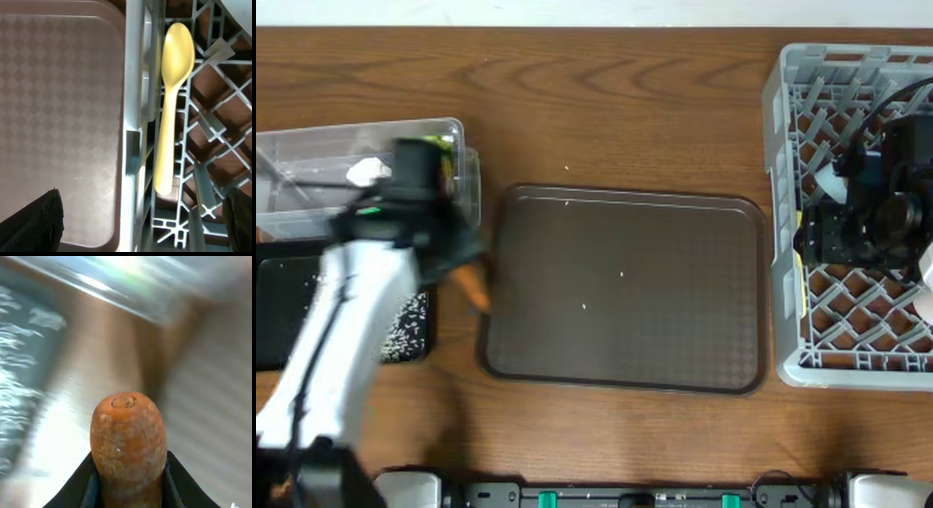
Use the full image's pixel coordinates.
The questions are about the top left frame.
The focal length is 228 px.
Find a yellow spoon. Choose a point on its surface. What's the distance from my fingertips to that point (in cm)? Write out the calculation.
Where the fingertips would meet: pixel (138, 208), depth ≈ 9.5 cm
Yellow spoon: pixel (168, 105), depth ≈ 20.8 cm
Forward = object depth - fingertip depth = 20.8 - 9.5 = 11.3 cm
Right of the fingertips ≈ 2.7 cm
Down from the fingertips ≈ -5.3 cm
Distance = √(forward² + right² + down²) = √(11.3² + 2.7² + (-5.3)²) = 12.8 cm
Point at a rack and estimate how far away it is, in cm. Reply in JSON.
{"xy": [134, 69], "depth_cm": 13.5}
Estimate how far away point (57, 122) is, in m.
0.259
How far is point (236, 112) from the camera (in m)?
0.224
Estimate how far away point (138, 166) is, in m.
0.158
